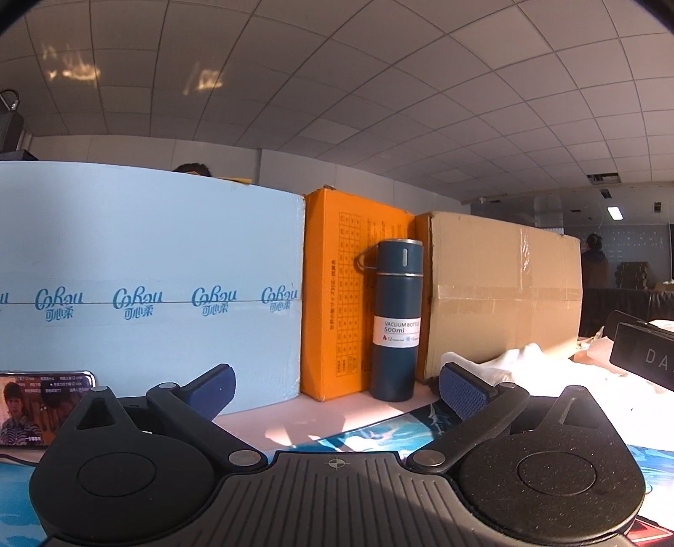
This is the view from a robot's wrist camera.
Question: If you read the photo like a line of English text, does the taped cardboard box seen at (505, 294) come before or after the middle?
Answer: After

Question: Suppose a robot must pull the light-blue foam board seen at (147, 294), not push it, so it lines up with the image centre. Which side of the light-blue foam board seen at (147, 294) should the gripper hold, left or right?
Answer: Right

